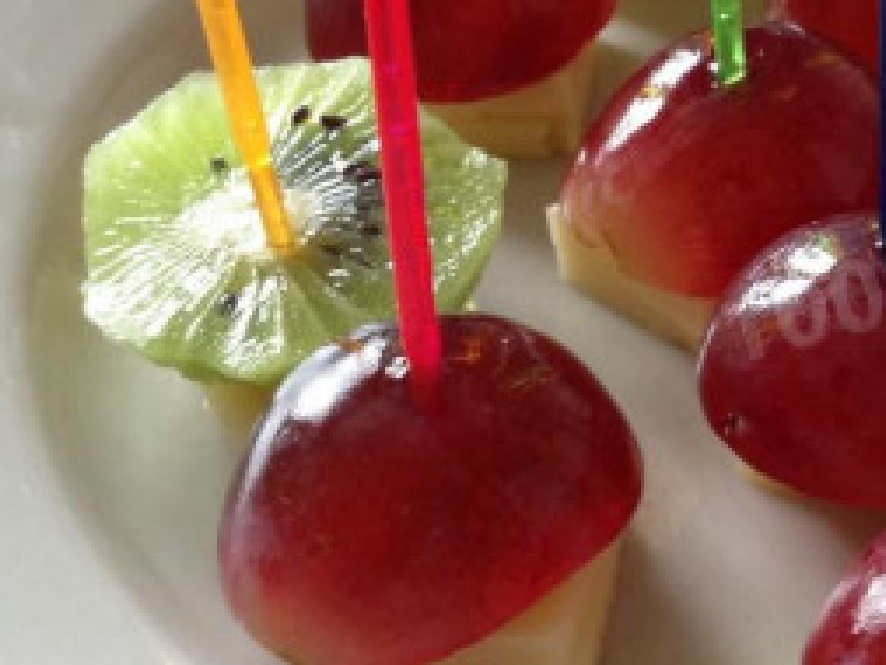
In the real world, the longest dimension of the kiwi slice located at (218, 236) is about 32 millimeters.
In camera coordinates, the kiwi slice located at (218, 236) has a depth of 272 millimeters.
